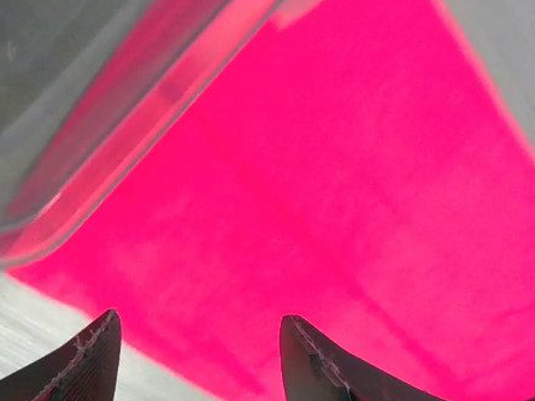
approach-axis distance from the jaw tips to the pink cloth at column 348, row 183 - 17.7 cm
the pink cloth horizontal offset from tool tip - 10.1 cm right
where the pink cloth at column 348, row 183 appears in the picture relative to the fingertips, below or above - above
